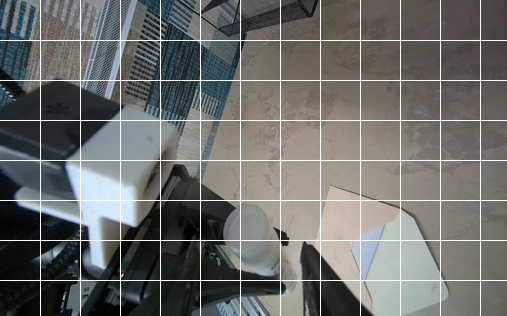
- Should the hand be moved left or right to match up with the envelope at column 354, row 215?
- Right
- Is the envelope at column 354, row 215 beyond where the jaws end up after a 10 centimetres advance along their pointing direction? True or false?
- True
